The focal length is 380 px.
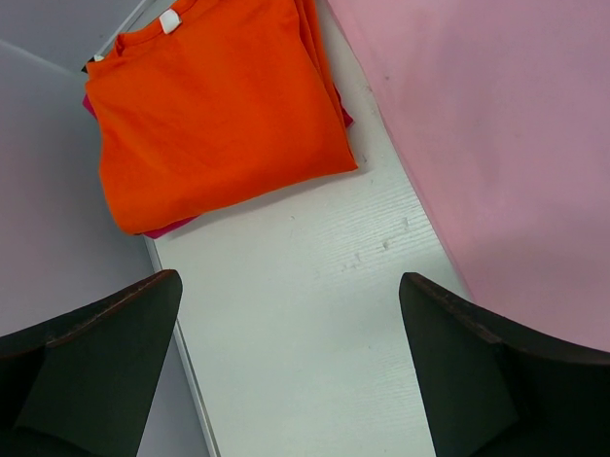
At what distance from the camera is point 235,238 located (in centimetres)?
44.1

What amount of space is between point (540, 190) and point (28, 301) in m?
0.500

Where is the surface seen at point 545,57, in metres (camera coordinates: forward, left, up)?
(0.316, -0.200, 0.142)

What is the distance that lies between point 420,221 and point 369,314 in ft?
0.342

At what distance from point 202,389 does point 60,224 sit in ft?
0.865

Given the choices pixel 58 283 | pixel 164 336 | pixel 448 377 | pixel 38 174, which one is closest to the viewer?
pixel 448 377

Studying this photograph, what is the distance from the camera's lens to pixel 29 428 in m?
0.068

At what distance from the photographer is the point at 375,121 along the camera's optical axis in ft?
1.230

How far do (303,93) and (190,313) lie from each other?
0.974 feet

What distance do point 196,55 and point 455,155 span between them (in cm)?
26.3

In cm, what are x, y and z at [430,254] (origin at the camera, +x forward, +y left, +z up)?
(35.3, -11.7, -2.4)

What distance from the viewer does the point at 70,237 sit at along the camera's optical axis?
0.456m

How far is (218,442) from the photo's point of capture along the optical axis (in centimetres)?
45.1

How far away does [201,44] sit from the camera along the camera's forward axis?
362 millimetres

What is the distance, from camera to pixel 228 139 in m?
0.356

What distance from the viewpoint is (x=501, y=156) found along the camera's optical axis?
329 millimetres

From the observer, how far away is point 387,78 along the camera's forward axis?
0.369 m

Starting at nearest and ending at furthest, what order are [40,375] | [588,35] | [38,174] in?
1. [40,375]
2. [588,35]
3. [38,174]

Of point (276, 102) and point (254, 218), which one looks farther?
point (254, 218)

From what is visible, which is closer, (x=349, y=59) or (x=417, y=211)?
(x=417, y=211)

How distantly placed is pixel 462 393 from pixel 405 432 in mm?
316

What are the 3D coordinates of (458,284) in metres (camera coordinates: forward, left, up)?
(0.342, -0.139, -0.051)

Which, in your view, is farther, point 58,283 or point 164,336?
point 58,283
